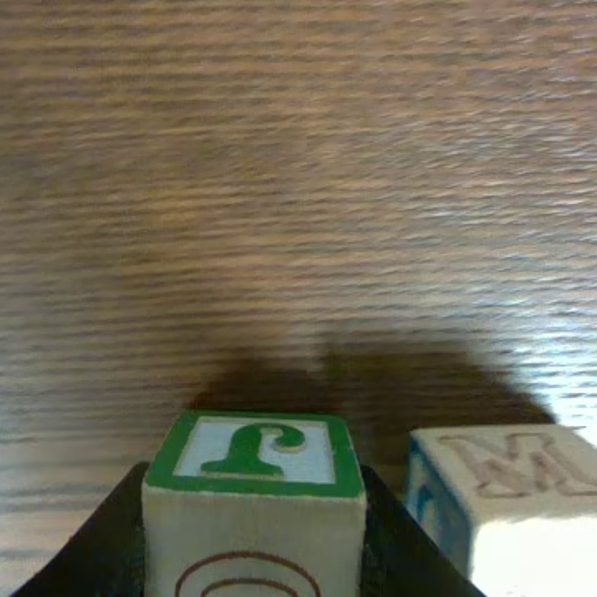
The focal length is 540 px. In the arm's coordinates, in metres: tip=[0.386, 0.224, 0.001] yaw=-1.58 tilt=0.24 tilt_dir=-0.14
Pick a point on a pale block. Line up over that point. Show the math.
Pale block: pixel (251, 486)
Where the gripper would land: (247, 493)
Offset right in the image ≈ 0.000 m
Offset up in the image ≈ 0.012 m
Image right, in the arm's axes = (cos(yaw), sin(yaw)) = (cos(-1.58), sin(-1.58)) = (-0.009, -1.000)
Image up, in the arm's axes = (-sin(yaw), cos(yaw)) = (1.000, -0.009)
Move = offset right · image right + offset up · image up = 0.000 · (-0.009, -1.000) + 0.012 · (1.000, -0.009) = (0.012, 0.000) m
Target = tip + move = (0.386, 0.224) + (0.012, 0.000) = (0.398, 0.224) m
Distance to move = √(0.012² + 0.000²) = 0.012 m
Already lined up (within 0.02 m)? 0.012 < 0.02, so yes
